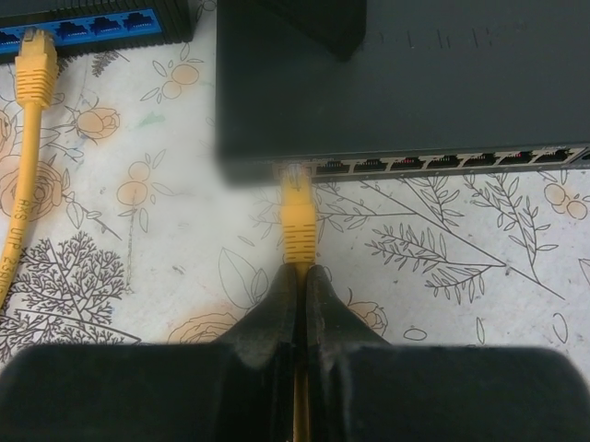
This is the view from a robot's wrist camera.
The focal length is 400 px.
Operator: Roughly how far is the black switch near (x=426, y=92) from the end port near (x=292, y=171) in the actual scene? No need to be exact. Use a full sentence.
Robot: Taking depth into account, the black switch near (x=426, y=92) and the end port near (x=292, y=171) are 60 mm apart.
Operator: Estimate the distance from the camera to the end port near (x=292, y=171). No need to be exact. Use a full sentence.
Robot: The end port near (x=292, y=171) lies at roughly 147 mm from the camera.
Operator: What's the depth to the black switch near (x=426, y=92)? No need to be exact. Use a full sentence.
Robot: Along the camera's viewing axis, the black switch near (x=426, y=92) is 151 mm out.
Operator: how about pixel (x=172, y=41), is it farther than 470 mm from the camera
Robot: no
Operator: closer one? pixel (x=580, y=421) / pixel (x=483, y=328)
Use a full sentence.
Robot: Of pixel (x=580, y=421) and pixel (x=483, y=328), the camera is closer to pixel (x=580, y=421).
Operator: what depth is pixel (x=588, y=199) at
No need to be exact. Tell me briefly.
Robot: Along the camera's viewing axis, pixel (x=588, y=199) is 161 mm out.
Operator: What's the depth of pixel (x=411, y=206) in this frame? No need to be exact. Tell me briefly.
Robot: The depth of pixel (x=411, y=206) is 162 mm.
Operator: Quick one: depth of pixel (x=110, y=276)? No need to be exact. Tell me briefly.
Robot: The distance between the lens and pixel (x=110, y=276) is 155 mm.
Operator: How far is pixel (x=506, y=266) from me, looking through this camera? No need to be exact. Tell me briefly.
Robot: From the lens, pixel (x=506, y=266) is about 153 mm away.
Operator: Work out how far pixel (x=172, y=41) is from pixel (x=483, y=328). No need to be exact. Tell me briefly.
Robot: Going straight from pixel (x=172, y=41) to pixel (x=483, y=328) covers 183 mm.
